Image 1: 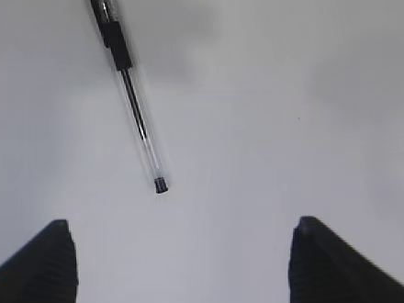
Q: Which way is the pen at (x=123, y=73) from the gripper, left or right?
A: Left.
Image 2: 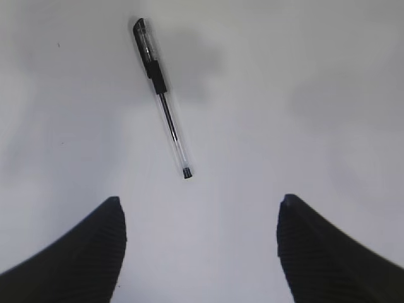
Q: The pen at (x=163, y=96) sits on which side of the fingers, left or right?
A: Left.
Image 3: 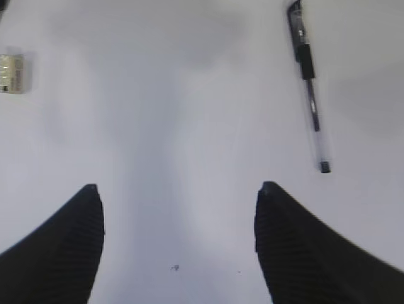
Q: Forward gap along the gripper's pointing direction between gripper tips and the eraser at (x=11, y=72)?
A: 18.6 cm.
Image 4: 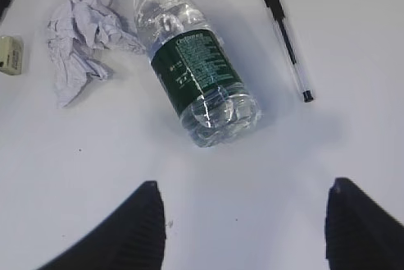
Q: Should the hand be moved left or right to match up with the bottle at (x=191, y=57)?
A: Left.
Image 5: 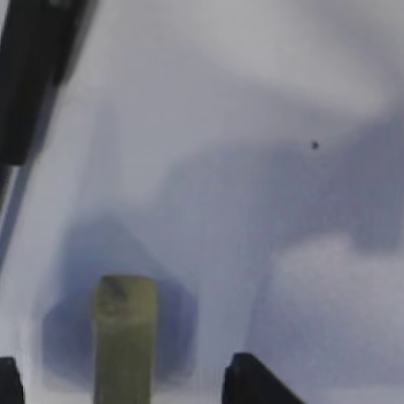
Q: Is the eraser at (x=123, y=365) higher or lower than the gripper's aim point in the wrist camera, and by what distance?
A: 0.9 cm up.
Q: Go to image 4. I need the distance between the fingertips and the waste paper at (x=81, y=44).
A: 29.9 cm.
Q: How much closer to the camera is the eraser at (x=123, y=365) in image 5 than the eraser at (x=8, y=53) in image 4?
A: 26.6 cm.
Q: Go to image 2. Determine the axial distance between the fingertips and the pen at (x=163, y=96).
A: 17.8 cm.
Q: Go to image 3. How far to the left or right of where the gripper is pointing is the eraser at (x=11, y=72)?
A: 13.4 cm to the left.
